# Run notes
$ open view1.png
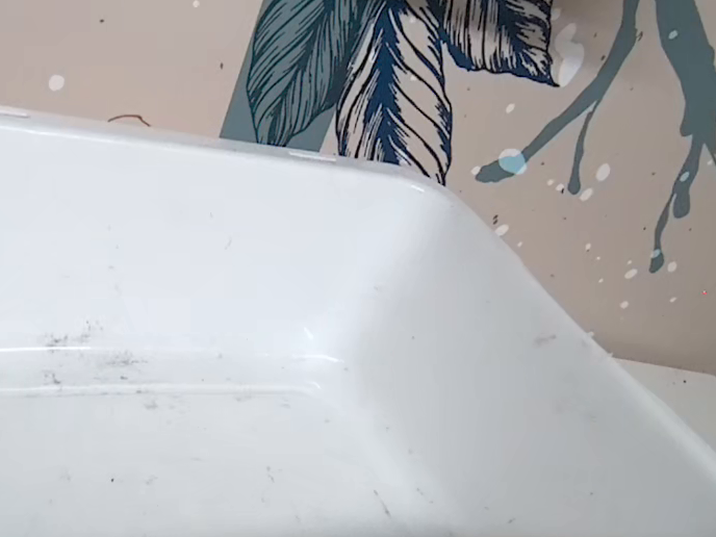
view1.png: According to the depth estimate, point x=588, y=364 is 43cm from the camera.
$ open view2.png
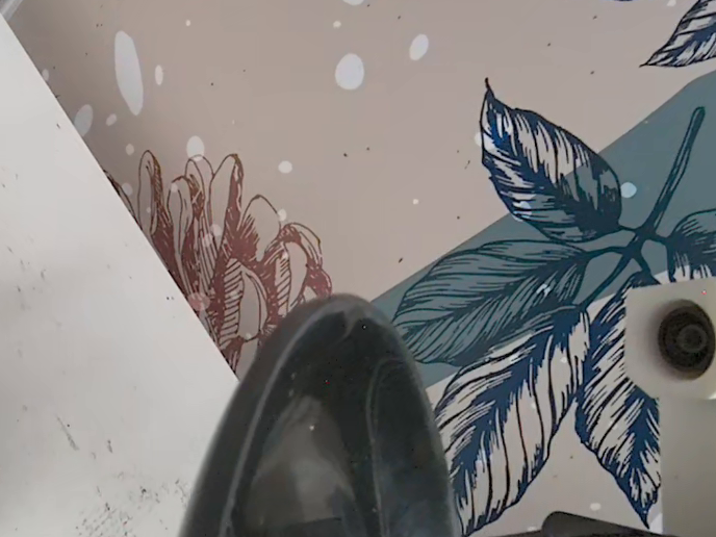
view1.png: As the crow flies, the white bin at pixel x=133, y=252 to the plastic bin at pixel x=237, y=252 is 7cm.
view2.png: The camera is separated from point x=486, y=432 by 62cm.
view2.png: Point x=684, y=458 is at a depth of 24cm.
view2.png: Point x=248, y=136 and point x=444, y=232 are 18cm apart.
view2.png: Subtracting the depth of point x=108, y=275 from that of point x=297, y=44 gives 9cm.
